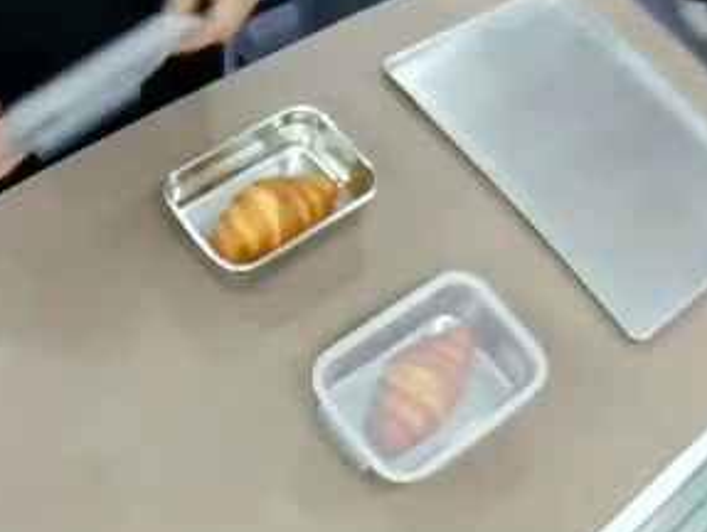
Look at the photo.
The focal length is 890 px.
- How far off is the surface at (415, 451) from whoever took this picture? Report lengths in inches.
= 30.8
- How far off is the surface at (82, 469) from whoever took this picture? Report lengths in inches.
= 28.4
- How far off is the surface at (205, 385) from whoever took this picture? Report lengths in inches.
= 30.7
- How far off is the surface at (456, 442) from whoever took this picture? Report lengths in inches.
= 28.8
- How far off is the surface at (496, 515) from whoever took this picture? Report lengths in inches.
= 30.1
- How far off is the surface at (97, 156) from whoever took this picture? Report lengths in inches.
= 34.7
